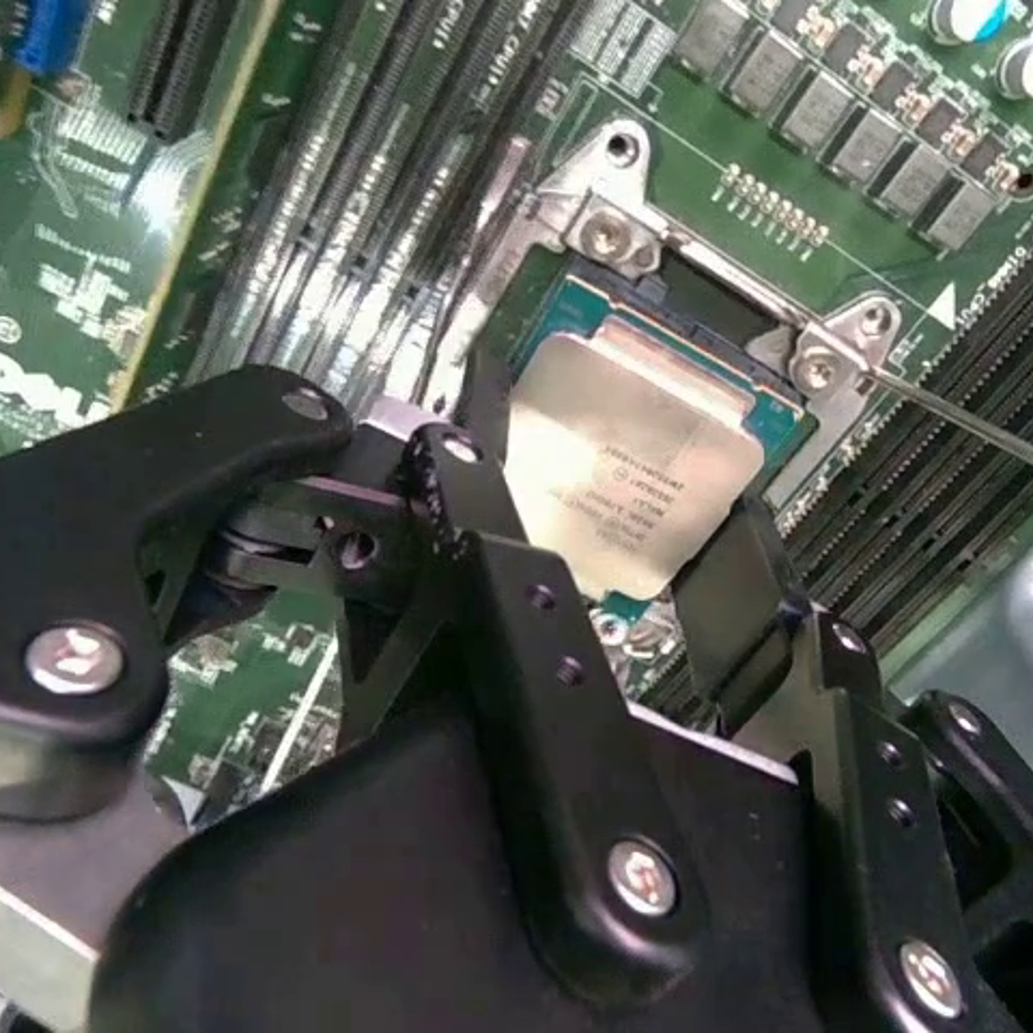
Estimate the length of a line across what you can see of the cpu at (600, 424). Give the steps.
Physical size ≈ 4.6 cm
Edges: (506, 357), (725, 512)
Size in pixels = sqrt((725 - 506)^2 + (512 - 357)^2) = 268 px
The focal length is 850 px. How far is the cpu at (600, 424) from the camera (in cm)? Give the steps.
Depth = focal length * physical size / size in pixels = 850 * 4.6 / 268 = 14.6 cm
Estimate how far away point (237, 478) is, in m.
0.088
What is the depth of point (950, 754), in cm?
10.6
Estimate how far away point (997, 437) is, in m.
0.124
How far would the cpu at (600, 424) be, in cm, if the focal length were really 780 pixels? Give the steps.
Depth = focal length * physical size / size in pixels = 780 * 4.6 / 268 = 13.4 cm
